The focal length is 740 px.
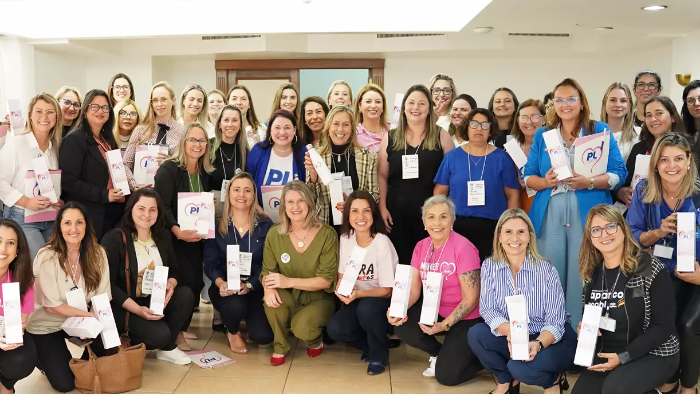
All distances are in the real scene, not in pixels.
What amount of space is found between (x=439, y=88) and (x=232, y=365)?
8.57 feet

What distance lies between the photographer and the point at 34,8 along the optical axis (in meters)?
7.14

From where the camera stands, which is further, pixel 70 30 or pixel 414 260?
pixel 70 30

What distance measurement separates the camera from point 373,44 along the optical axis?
32.3 feet

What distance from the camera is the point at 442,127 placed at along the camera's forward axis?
533cm

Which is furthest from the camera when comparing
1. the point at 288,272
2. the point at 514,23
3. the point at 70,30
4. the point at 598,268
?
the point at 70,30

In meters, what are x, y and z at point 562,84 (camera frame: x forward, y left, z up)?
(4.68, -1.27, 0.67)

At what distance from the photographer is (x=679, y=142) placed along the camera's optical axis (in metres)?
3.98

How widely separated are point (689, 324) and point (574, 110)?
1.38 metres

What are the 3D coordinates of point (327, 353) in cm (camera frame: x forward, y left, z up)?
(493, 15, -105)

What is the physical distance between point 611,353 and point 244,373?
81.8 inches

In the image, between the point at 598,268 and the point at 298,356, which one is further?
the point at 298,356

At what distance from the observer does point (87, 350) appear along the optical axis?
3988 millimetres

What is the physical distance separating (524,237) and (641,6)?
9.26 ft

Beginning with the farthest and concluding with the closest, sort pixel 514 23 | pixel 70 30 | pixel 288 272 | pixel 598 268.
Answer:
pixel 70 30, pixel 514 23, pixel 288 272, pixel 598 268

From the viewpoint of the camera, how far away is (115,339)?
3943 mm

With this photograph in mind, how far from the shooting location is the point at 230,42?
32.1 ft

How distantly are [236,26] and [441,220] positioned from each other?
4616 mm

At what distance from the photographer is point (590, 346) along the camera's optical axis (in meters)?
3.63

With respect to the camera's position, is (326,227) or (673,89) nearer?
(326,227)

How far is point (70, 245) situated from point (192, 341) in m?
1.44

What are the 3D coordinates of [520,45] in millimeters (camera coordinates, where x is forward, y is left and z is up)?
(9801, -2141, 1915)

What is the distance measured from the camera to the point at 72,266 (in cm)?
400
